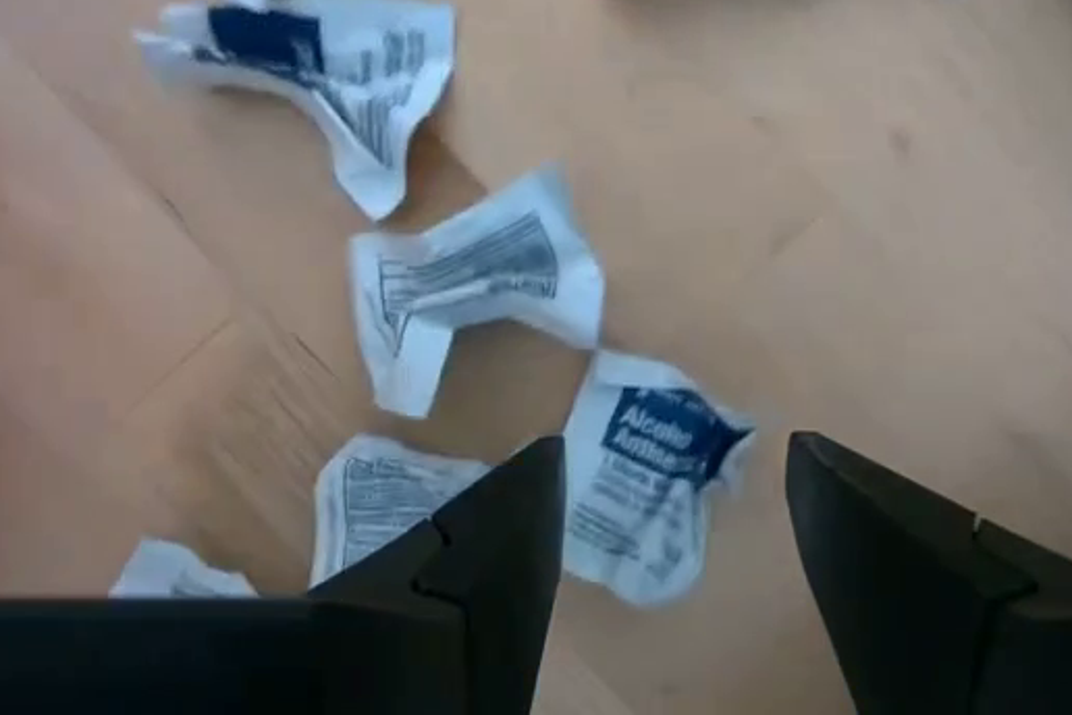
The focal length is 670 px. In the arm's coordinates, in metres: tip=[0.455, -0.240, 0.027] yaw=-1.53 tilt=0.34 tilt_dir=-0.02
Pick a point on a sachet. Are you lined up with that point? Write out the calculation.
Sachet: at (645, 472)
Spot straight below the gripper: (668, 444)
Gap right in the picture ≈ -0.004 m
Gap up in the picture ≈ -0.006 m
Picture right, in the arm's axes = (cos(yaw), sin(yaw)) = (cos(-1.53), sin(-1.53)) = (0.041, -0.999)
Picture up, in the arm's axes = (-sin(yaw), cos(yaw)) = (0.999, 0.041)
Move = gap right · picture right + gap up · picture up = -0.004 · (0.041, -0.999) + (-0.006) · (0.999, 0.041) = (-0.006, 0.004) m
Target = tip + move = (0.455, -0.240) + (-0.006, 0.004) = (0.449, -0.236) m
Distance to move = √((-0.006)² + 0.004²) = 0.007 m
Lined up (within 0.02 m)? 0.007 < 0.02, so yes
